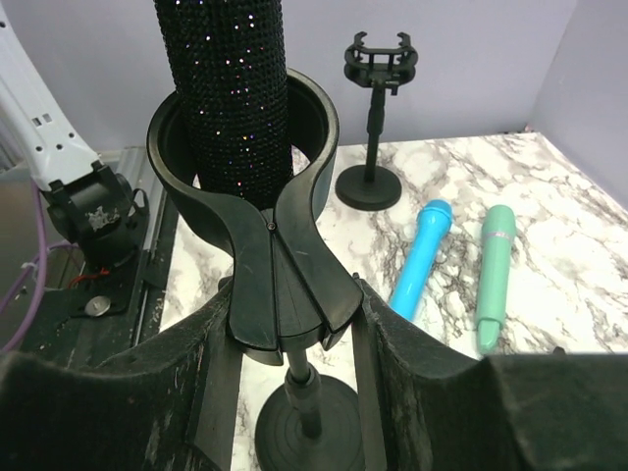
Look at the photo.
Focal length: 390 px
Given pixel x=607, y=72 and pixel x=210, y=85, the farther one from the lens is pixel x=607, y=72.
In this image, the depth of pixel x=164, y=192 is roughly 65.7 centimetres.
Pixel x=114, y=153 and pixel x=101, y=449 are 78.9 centimetres apart.
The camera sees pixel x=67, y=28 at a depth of 58.7 centimetres.
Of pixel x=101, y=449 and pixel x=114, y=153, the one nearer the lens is pixel x=101, y=449.
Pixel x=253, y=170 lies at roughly 14.3 centimetres from the camera.
